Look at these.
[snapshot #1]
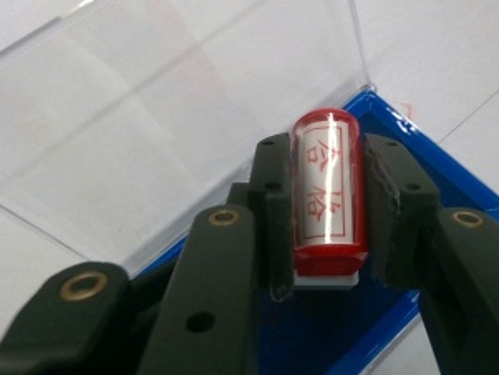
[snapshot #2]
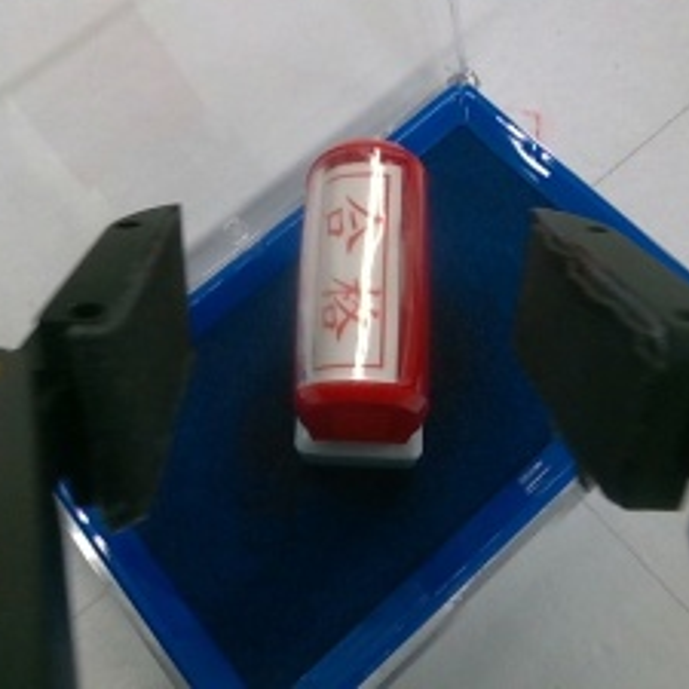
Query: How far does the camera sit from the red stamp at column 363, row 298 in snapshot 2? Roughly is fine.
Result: Approximately 10 centimetres.
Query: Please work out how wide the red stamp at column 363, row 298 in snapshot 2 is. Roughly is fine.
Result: Approximately 2 centimetres.
